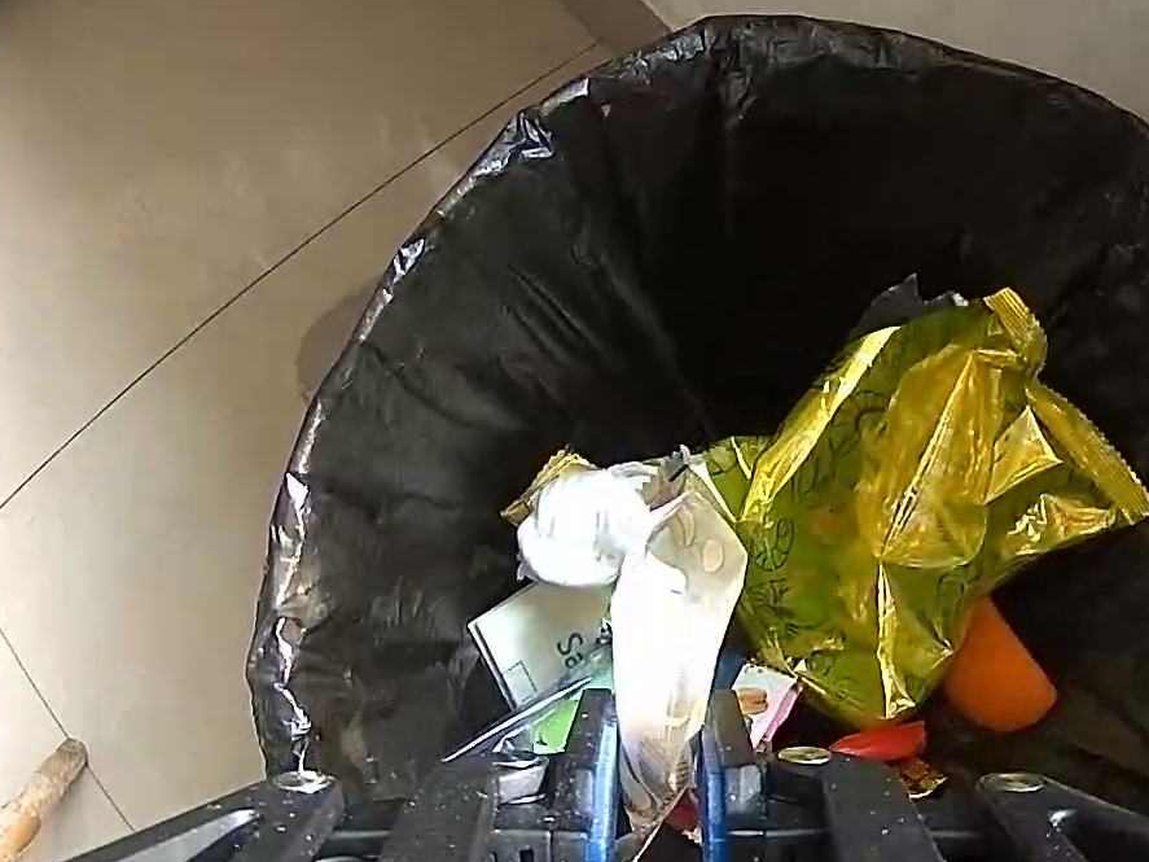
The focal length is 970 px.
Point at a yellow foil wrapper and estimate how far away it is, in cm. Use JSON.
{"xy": [908, 494], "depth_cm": 34.3}
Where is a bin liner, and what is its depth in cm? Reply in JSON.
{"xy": [442, 390], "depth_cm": 25.8}
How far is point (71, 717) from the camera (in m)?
0.583
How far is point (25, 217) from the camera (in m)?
0.607
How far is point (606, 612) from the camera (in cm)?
31.7
